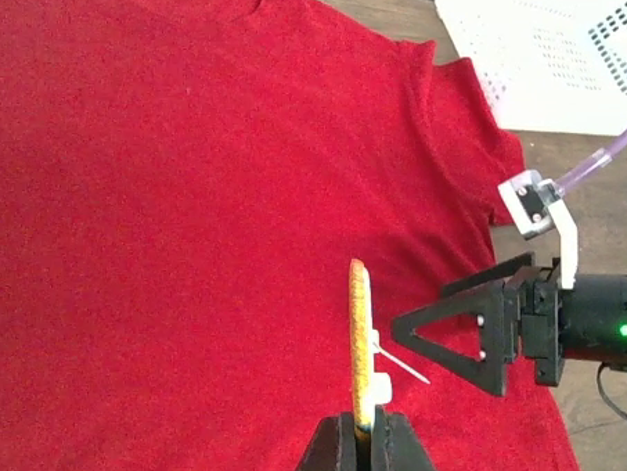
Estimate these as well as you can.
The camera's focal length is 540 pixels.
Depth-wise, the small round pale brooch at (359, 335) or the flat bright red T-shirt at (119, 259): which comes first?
small round pale brooch
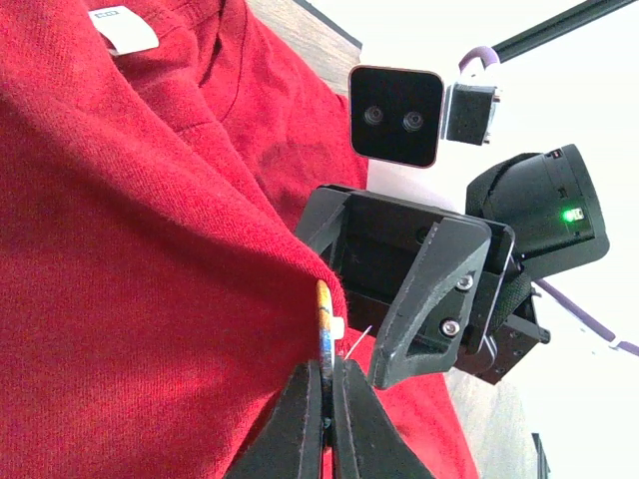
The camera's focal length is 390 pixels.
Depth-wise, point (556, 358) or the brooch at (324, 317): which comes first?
brooch at (324, 317)
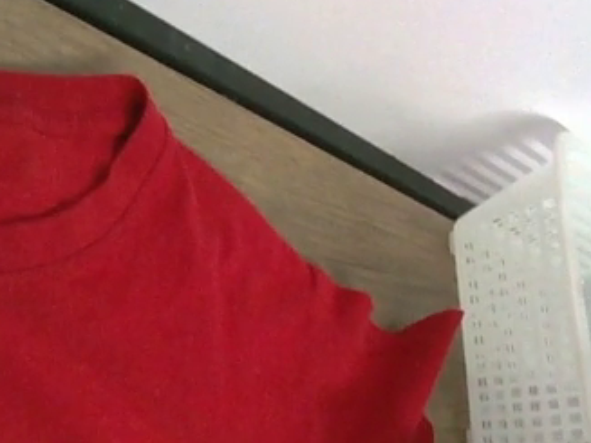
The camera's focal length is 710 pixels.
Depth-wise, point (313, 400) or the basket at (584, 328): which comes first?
point (313, 400)
